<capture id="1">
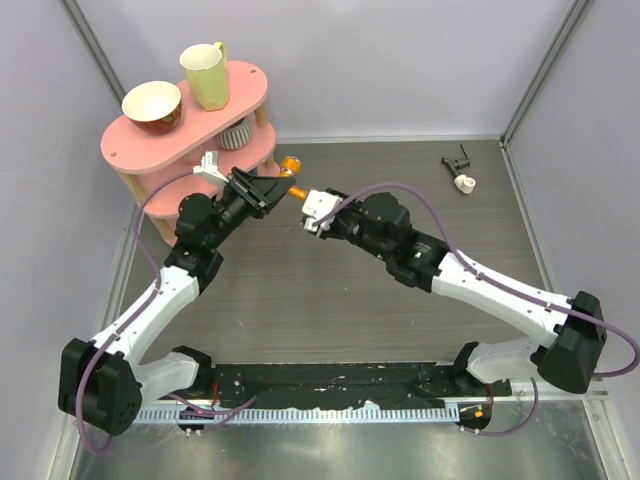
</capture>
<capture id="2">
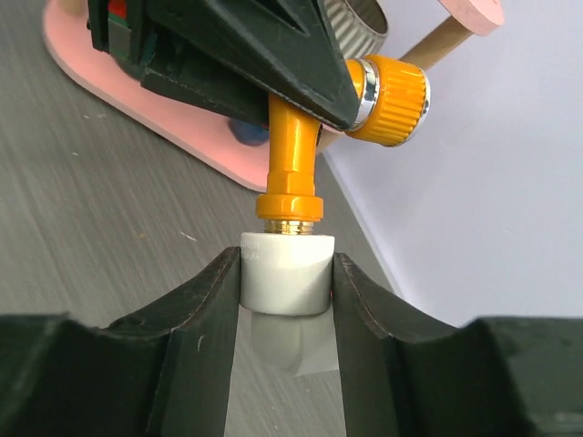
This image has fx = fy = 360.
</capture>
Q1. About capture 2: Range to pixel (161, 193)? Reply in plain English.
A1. 44.9 centimeters from the camera.

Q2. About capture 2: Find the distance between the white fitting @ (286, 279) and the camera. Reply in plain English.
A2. Roughly 13.0 centimeters.

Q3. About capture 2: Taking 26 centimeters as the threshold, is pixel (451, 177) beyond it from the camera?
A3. yes

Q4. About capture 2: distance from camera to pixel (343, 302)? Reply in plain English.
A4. The depth is 11.5 centimeters.

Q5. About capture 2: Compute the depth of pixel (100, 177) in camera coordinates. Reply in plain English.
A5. The depth is 41.0 centimeters.

